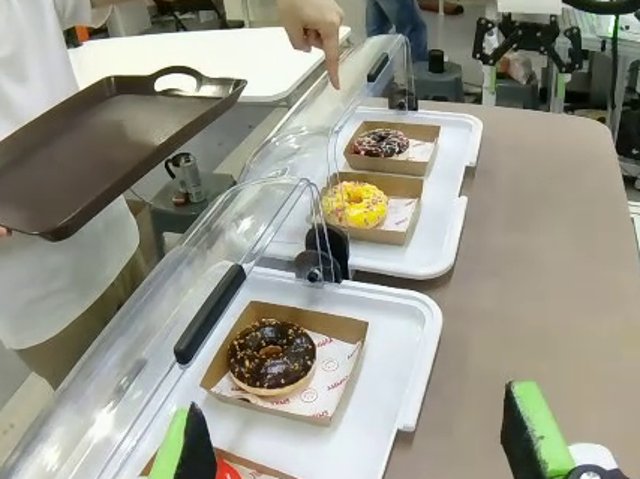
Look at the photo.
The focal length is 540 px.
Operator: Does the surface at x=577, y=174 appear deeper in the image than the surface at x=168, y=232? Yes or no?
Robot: No.
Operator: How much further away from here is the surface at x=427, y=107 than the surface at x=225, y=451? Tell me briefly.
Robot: It's 589 mm farther away.
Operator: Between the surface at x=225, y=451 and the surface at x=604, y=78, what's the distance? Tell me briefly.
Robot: I get 2870 mm.
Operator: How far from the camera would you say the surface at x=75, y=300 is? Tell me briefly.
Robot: 750 mm or so.
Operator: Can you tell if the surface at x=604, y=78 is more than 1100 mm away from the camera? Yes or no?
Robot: Yes.
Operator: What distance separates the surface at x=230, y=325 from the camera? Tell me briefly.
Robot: Maybe 627 mm.
